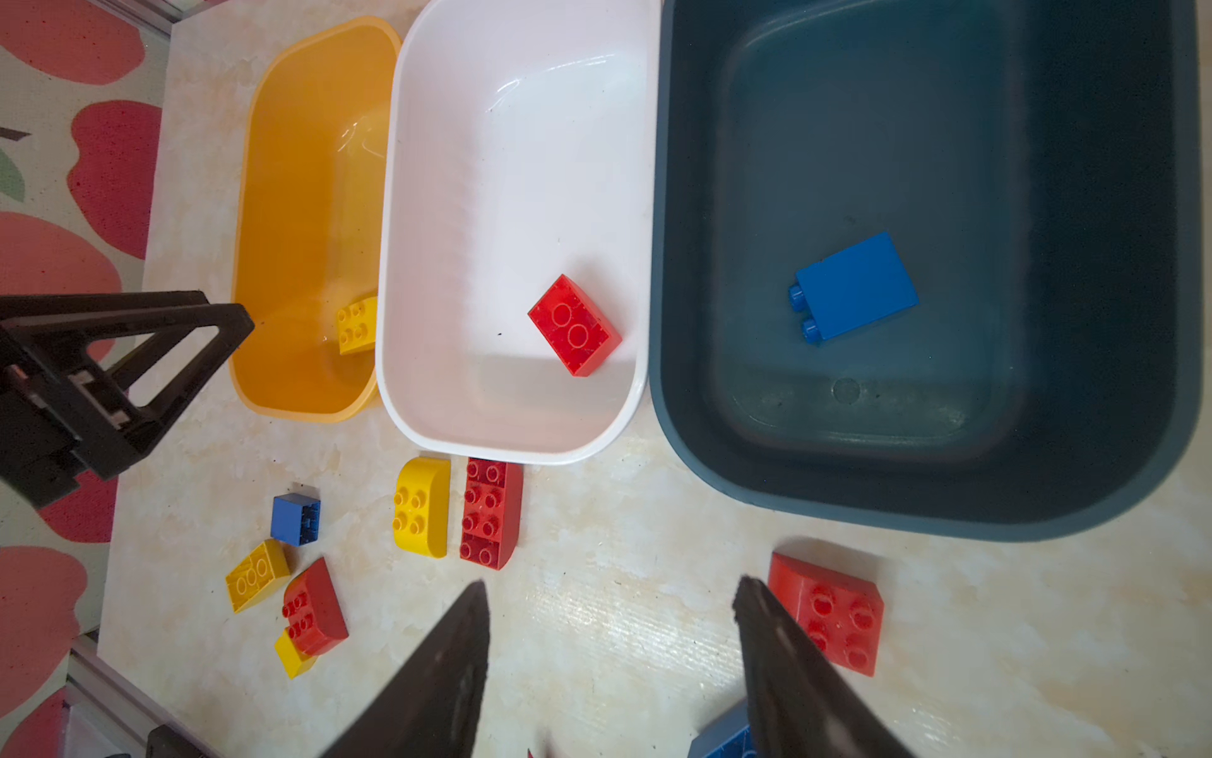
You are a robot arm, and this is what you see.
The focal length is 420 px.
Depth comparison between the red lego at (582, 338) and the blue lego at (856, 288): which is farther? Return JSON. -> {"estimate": "red lego"}
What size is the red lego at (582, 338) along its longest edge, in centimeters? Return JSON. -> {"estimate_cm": 5.2}
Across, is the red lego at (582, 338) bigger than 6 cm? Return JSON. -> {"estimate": false}
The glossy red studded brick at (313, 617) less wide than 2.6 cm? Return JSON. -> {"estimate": false}
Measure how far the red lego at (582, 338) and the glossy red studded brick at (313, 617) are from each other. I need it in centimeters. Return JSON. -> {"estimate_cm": 30.3}
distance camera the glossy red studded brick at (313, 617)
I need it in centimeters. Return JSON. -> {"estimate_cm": 32.8}
